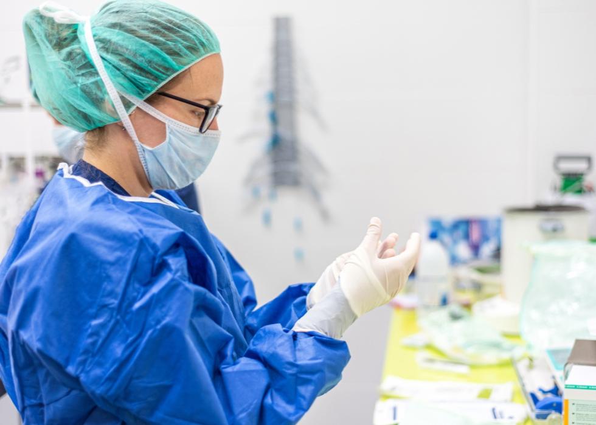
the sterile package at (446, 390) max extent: 0.2 m
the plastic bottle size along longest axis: 0.2 m
